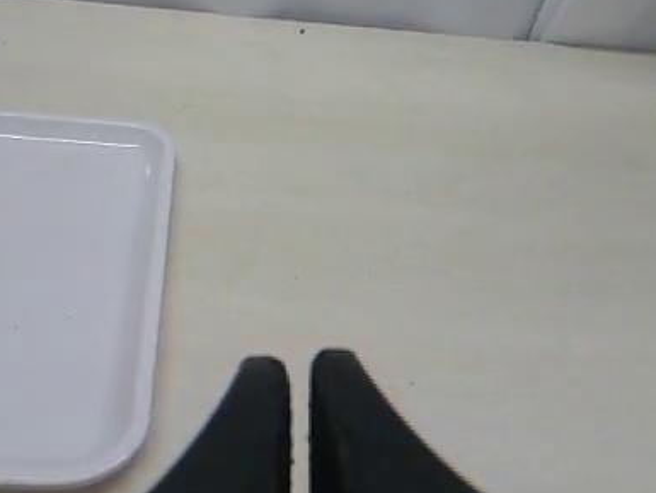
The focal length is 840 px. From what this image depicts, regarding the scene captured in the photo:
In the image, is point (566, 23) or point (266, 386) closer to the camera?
point (266, 386)

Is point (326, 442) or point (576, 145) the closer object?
point (326, 442)

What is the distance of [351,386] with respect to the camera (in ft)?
0.339

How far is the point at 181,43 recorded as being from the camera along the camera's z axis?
0.629m

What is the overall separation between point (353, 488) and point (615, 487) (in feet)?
1.009

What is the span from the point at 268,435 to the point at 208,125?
1.508 ft

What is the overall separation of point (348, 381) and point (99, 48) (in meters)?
0.547

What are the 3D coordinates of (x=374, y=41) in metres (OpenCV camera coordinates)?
(0.037, -0.167, 0.686)

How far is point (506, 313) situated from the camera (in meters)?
0.432

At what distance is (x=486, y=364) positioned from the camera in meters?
0.400

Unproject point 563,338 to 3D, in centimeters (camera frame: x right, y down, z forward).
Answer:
(11.4, 4.5, 42.4)

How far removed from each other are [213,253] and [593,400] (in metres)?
0.193

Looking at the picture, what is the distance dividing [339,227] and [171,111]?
152 mm

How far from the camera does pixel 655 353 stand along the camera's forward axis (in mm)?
428

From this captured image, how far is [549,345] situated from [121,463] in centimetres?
21.4

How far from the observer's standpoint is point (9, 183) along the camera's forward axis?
1.475 feet

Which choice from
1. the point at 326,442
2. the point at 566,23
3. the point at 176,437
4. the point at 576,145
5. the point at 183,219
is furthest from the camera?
the point at 566,23

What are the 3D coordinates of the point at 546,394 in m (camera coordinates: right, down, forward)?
(0.097, 0.066, 0.390)

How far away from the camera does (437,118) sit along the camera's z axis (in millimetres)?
594

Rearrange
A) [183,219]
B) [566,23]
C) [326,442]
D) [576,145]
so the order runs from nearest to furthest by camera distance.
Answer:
[326,442] < [183,219] < [576,145] < [566,23]

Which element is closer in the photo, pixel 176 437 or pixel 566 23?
pixel 176 437

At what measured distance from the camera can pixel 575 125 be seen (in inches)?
24.35

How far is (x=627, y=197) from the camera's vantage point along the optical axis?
547mm
